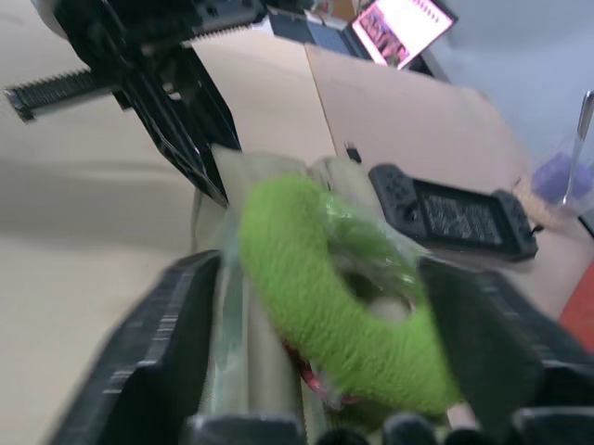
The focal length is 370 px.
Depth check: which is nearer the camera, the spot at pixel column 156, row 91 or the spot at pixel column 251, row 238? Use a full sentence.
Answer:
Depth-wise, of the spot at pixel column 156, row 91 and the spot at pixel column 251, row 238, the nearer is the spot at pixel column 251, row 238.
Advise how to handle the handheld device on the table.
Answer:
Grip it by the sides, avoiding the screen.
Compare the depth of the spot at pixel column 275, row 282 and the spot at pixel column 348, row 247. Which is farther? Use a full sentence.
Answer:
Between the spot at pixel column 275, row 282 and the spot at pixel column 348, row 247, the object deeper in the scene is the spot at pixel column 348, row 247.
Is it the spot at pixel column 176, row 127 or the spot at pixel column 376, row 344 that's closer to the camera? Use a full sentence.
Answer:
Comparing how far the spot at pixel column 176, row 127 and the spot at pixel column 376, row 344 are from the camera, the nearer is the spot at pixel column 376, row 344.
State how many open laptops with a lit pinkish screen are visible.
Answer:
There is one open laptop with a lit pinkish screen.
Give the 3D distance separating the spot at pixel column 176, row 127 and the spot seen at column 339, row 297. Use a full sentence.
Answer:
distance from the spot at pixel column 176, row 127 to the spot seen at column 339, row 297 is roughly 11.2 cm
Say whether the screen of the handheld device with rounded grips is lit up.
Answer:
No, its screen is dark.
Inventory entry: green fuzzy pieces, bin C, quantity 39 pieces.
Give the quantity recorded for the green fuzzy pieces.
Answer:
39 pieces
